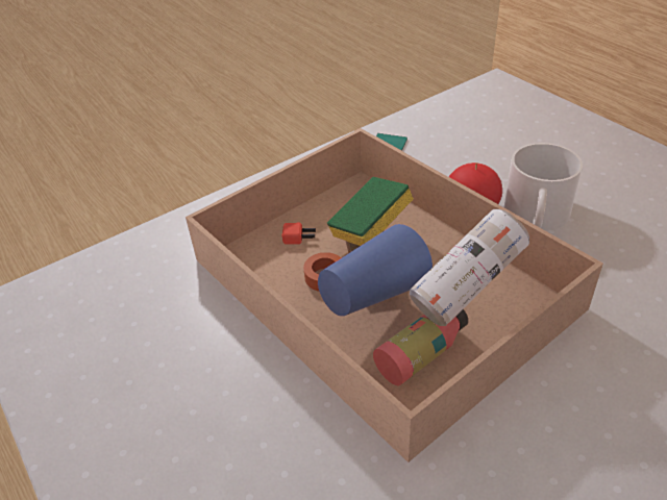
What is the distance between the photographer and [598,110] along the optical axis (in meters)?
1.089

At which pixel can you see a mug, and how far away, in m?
(542,192), 0.829 m

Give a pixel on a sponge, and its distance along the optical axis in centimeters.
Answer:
[370, 210], 83.0 centimeters

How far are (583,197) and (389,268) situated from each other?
0.382 meters

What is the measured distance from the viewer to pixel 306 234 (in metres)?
0.877

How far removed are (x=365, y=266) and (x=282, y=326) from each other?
11.9 cm

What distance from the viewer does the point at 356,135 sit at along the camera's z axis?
3.131 ft

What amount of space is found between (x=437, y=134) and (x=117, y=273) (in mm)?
551

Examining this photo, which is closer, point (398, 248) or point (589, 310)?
point (398, 248)

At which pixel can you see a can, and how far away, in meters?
[469, 267], 0.672 meters

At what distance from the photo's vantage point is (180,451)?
658 mm

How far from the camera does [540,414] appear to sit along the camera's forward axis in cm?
67.2

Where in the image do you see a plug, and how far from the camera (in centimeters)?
[295, 233], 87.0 centimeters

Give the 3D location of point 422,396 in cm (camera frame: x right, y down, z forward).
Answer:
(9.4, 15.5, 69.1)

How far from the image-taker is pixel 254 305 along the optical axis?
775mm

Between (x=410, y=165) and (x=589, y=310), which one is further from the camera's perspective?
(x=410, y=165)

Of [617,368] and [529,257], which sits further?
[529,257]

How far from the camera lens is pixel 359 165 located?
3.250 ft

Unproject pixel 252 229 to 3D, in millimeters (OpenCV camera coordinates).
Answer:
(-113, -28, 908)

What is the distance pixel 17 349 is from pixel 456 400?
20.35 inches

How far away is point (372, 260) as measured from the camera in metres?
0.704
